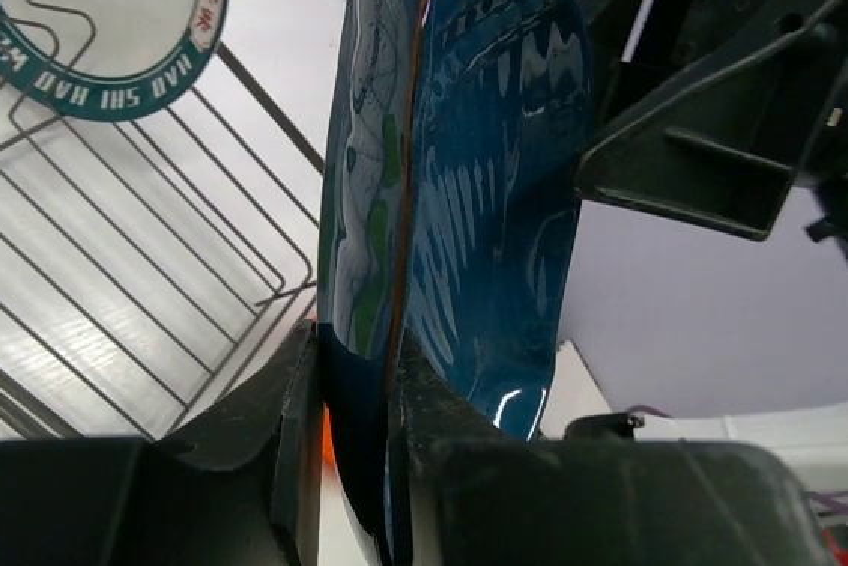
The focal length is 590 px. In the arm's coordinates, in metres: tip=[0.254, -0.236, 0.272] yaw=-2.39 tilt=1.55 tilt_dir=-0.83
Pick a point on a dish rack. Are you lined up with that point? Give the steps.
Dish rack: at (98, 274)
Going straight down, the gripper lands at: (21, 521)
Gap right in the image ≈ -0.007 m, after correcting for the viewing angle (in raw pixels, the point is right of the landing spot)
Gap up in the image ≈ 0.149 m
Image right, in the arm's axes = (cos(yaw), sin(yaw)) = (cos(-2.39), sin(-2.39)) = (-0.731, -0.683)
Image up, in the arm's axes = (-sin(yaw), cos(yaw)) = (0.683, -0.731)
Move = gap right × image right + gap up × image up = -0.007 × (-0.731, -0.683) + 0.149 × (0.683, -0.731) = (0.107, -0.104) m
New position = tip + move = (0.254, -0.236) + (0.107, -0.104) = (0.361, -0.340) m
Distance to move = √(0.107² + (-0.104)²) = 0.149 m
Lined up (within 0.02 m)? 0.149 ≥ 0.02, so no
